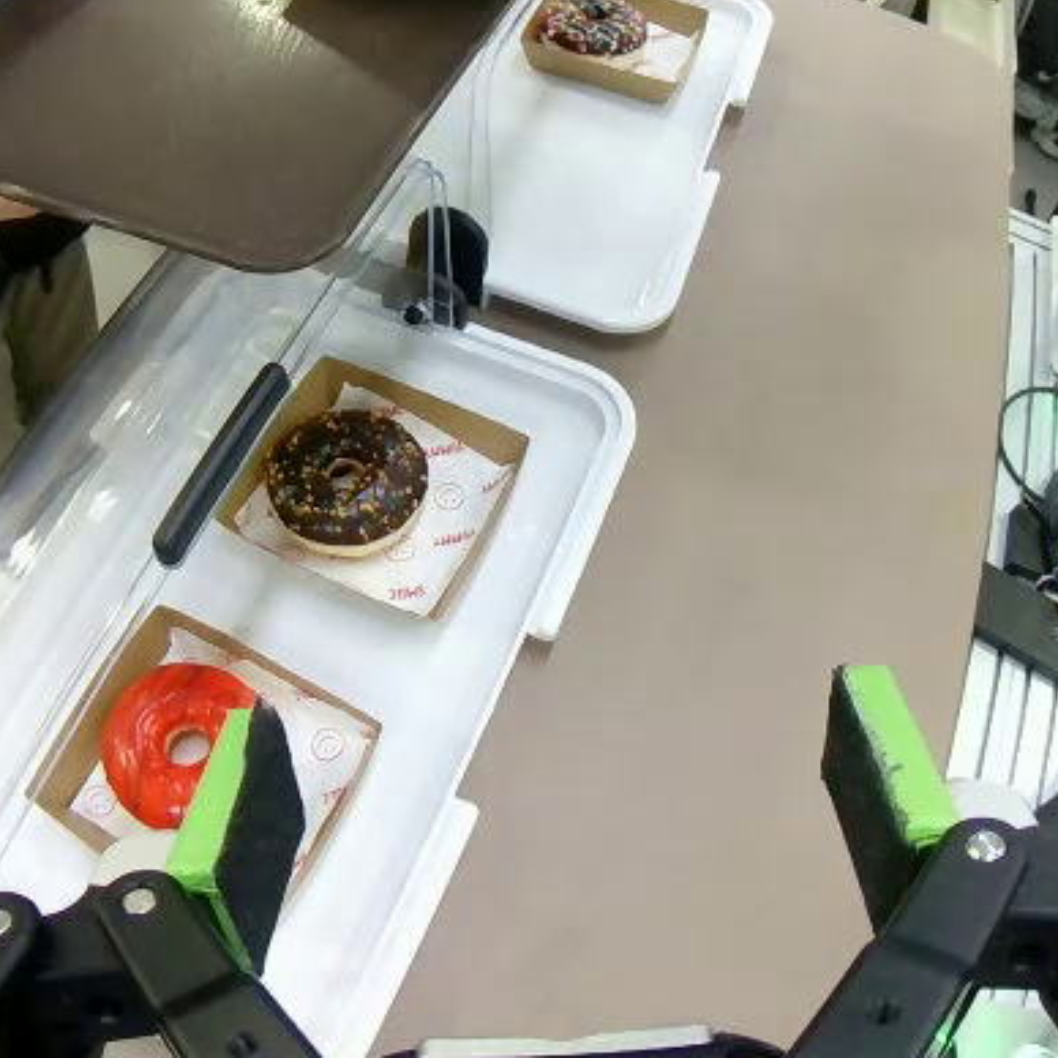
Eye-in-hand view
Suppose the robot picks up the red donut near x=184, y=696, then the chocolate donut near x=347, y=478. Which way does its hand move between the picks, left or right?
Right
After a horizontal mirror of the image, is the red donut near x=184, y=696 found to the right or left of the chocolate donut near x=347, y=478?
Right
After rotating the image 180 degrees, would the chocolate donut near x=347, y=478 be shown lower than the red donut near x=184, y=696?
Yes
